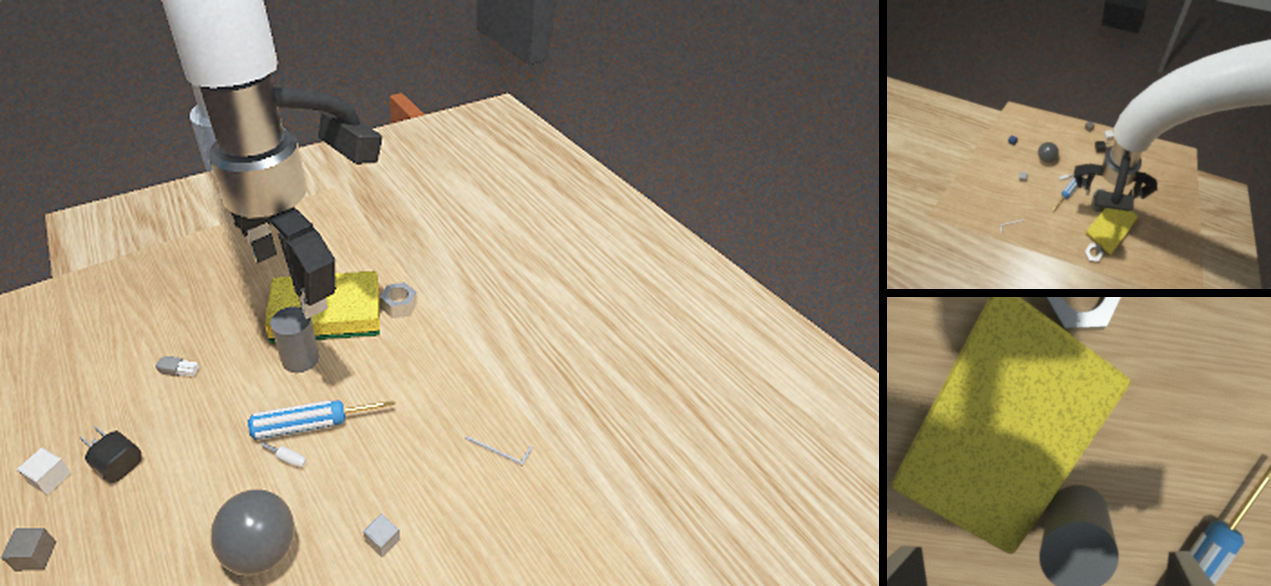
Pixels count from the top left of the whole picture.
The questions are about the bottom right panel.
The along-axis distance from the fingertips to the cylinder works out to 1.2 inches.
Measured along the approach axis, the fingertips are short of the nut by 2.6 inches.
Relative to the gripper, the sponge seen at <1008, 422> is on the left.
